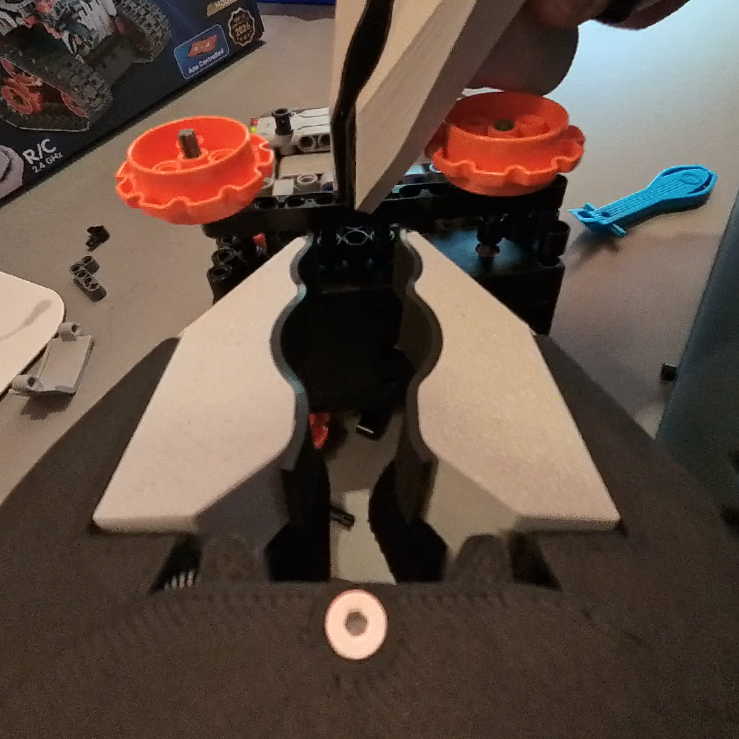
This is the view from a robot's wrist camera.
(1) What depth would a depth sensor at the camera report for the spot at pixel (623, 239)?
A. 39.0 centimetres
B. 17.0 centimetres
C. 25.7 centimetres
D. 59.0 centimetres
Solution: C. 25.7 centimetres
(2) the camera and the spot at pixel (17, 52) less than 43 centimetres apart?
A. No
B. Yes
Solution: B. Yes
(3) Which one is more distant from the lens: the spot at pixel (438, 195) or the spot at pixel (571, 3)?
A. the spot at pixel (571, 3)
B. the spot at pixel (438, 195)
Solution: B. the spot at pixel (438, 195)
(4) Checking: how far is the spot at pixel (646, 738) from my camera right now?
A. 4.9 centimetres
B. 2.2 centimetres
C. 22.9 centimetres
D. 10.6 centimetres
Solution: A. 4.9 centimetres
